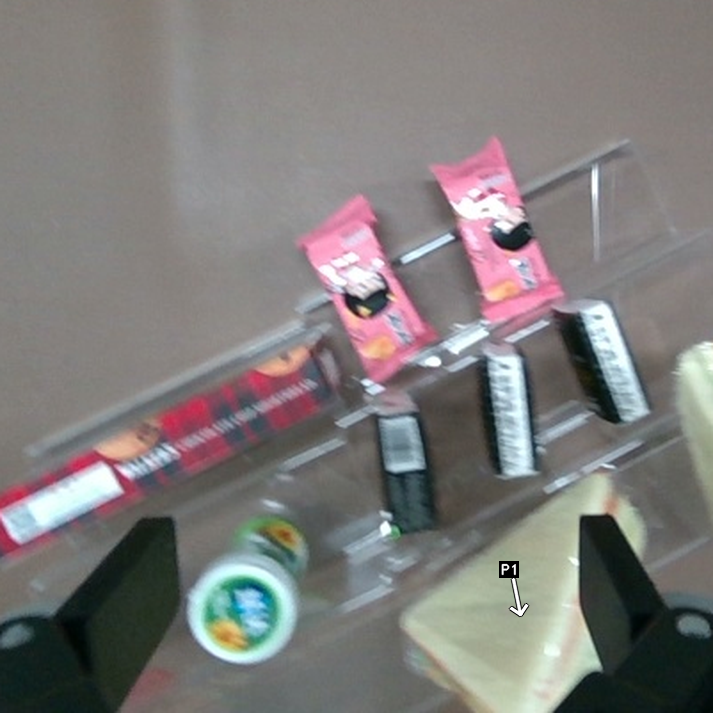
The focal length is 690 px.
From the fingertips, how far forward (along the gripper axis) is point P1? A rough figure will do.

0.17 m

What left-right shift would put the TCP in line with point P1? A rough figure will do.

0.05 m to the right

